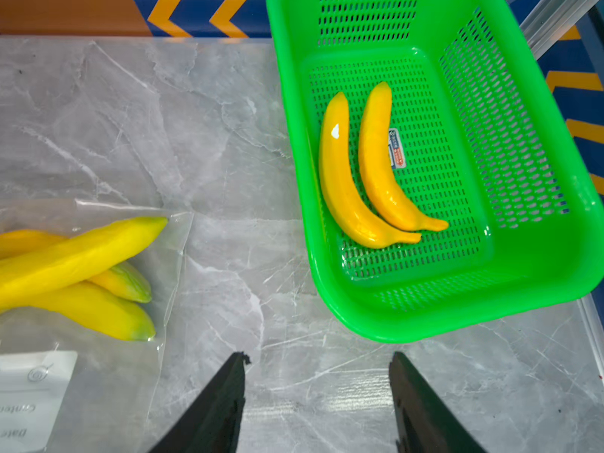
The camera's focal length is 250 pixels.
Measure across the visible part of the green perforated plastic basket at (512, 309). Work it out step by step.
True size ≈ 26.4 cm
Opposite edges: (296, 178), (569, 133)
Apparent size = √((569 - 296)² + (178 - 133)²) = 277 px
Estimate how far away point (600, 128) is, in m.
0.339
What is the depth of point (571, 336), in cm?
29.5
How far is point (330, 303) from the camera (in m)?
0.192
